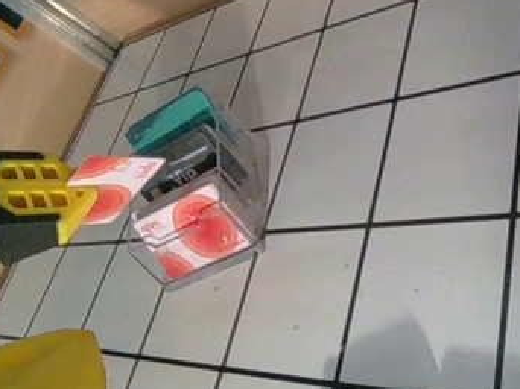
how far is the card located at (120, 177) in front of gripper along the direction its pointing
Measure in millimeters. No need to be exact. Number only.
263
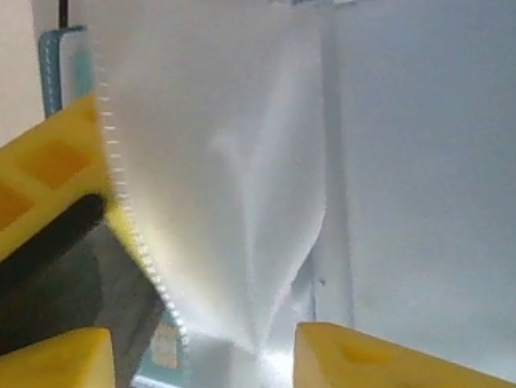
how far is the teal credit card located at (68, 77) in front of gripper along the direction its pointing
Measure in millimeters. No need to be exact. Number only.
107
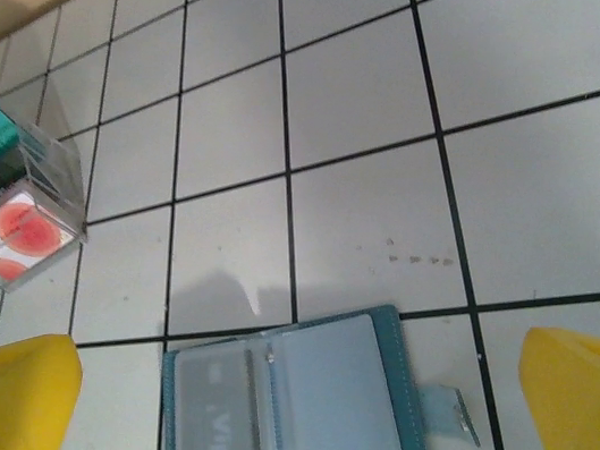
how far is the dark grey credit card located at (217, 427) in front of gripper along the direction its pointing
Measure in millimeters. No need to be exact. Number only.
101
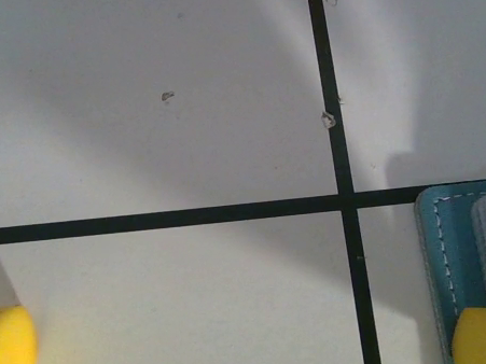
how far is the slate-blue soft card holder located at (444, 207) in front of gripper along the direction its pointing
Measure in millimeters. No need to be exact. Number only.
18
